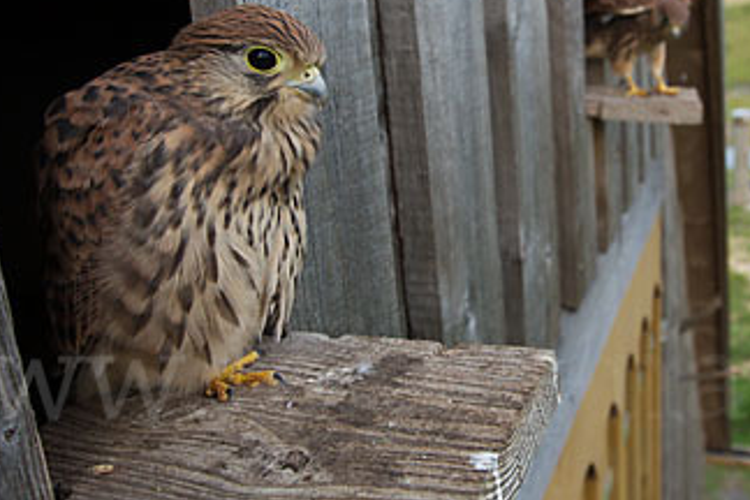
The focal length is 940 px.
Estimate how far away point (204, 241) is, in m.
0.428
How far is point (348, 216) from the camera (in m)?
0.572
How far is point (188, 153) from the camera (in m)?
0.425
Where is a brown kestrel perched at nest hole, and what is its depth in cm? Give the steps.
Location: (181, 204)
Opposite edges: (121, 385), (246, 5)
Size in pixels = √((246 − 121)² + (385 − 5)²) = 400 px
Physical size ≈ 18.1 cm
Depth = focal length × physical size / size in pixels = 940 × 18.1 / 400 = 42.5 cm
